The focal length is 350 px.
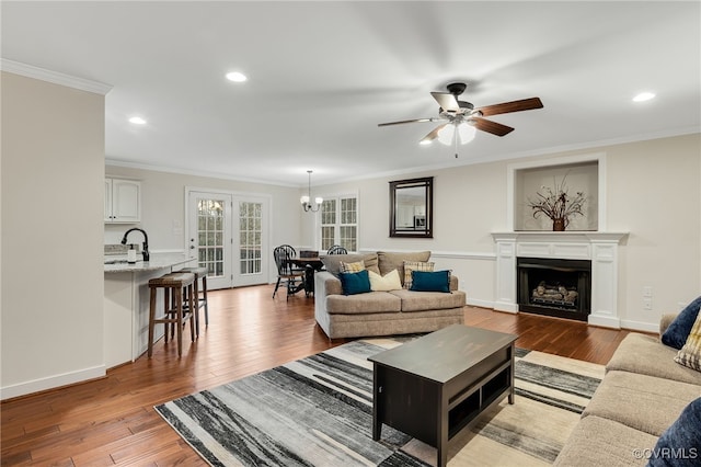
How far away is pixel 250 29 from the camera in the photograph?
6.93 feet

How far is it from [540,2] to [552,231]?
3836 millimetres

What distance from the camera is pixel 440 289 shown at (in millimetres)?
4289

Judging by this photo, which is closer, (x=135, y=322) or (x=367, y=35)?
(x=367, y=35)

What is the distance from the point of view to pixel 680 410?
148 cm

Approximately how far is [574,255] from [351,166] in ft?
12.4

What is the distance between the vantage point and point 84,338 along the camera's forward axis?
9.28 feet

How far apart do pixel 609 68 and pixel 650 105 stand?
47.5 inches

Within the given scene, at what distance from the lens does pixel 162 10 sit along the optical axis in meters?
1.93

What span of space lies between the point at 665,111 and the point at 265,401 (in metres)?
4.54

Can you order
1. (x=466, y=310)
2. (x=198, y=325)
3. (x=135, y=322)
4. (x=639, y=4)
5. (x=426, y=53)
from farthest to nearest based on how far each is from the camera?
(x=466, y=310), (x=198, y=325), (x=135, y=322), (x=426, y=53), (x=639, y=4)

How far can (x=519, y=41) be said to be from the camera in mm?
2227

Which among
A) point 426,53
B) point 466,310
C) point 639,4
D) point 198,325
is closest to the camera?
point 639,4

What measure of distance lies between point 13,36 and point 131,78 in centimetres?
69

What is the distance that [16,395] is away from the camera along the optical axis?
254 centimetres

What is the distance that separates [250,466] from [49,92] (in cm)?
303

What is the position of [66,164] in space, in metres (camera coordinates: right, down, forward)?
(-2.23, -0.54, 2.77)

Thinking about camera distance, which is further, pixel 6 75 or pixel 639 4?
pixel 6 75

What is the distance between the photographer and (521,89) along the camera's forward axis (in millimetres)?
2969

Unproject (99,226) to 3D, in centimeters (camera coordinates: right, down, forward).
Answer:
(-208, -6, 292)

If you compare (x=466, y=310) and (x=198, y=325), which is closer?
(x=198, y=325)

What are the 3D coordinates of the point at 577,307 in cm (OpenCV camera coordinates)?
(316, 103, 491)

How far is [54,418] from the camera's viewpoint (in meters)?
2.30
